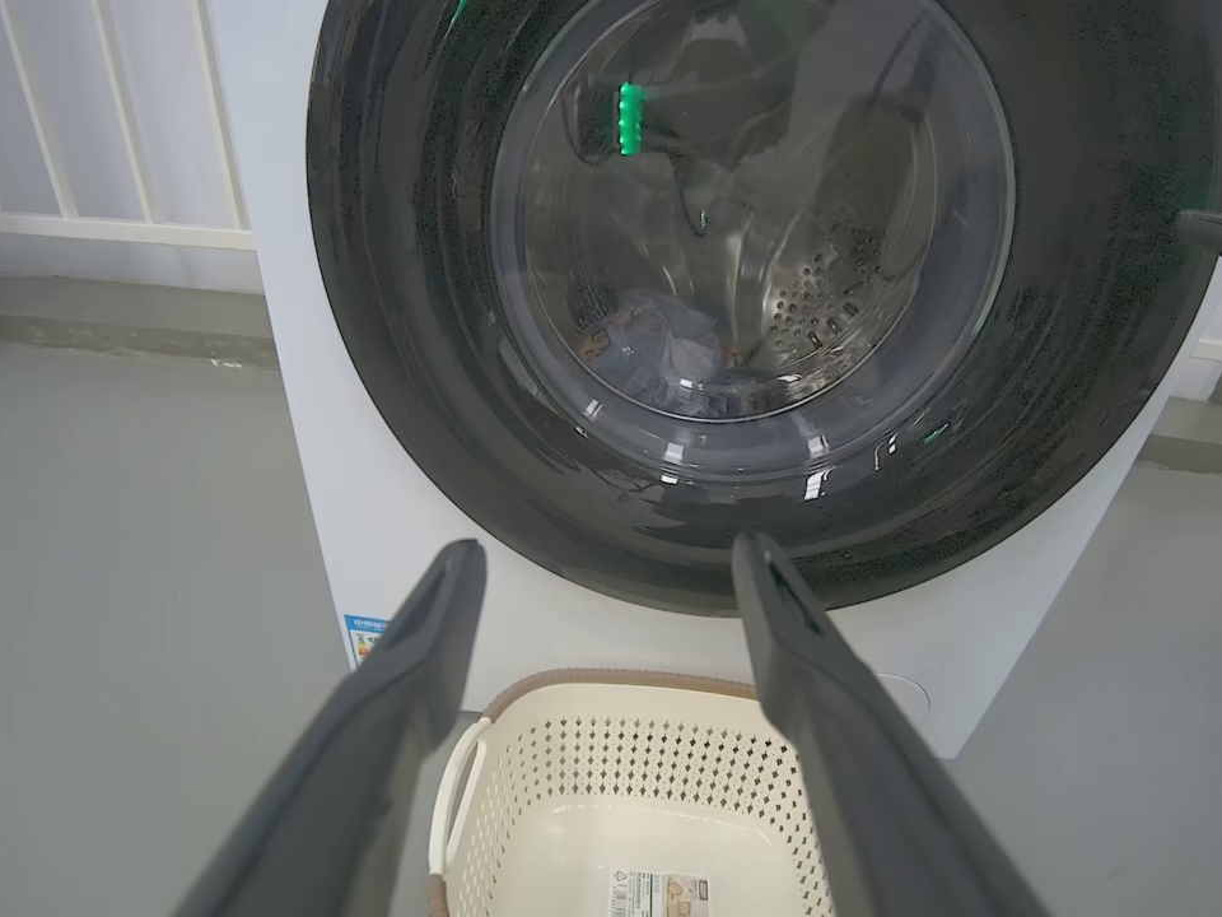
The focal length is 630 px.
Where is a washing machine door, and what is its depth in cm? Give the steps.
Location: (1087, 317)
Opposite edges: (332, 307), (1197, 307)
Size in pixels = 1197 - 332 = 865 px
True size: about 44.1 cm
Depth = focal length * true size / size in pixels = 630 * 44.1 / 865 = 32.1 cm
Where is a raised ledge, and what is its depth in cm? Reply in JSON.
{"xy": [57, 313], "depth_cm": 114.5}
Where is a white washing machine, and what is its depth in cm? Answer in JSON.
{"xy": [388, 536], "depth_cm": 46.9}
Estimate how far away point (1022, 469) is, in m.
0.35
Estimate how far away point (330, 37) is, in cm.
27.8
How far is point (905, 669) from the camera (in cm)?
50.2
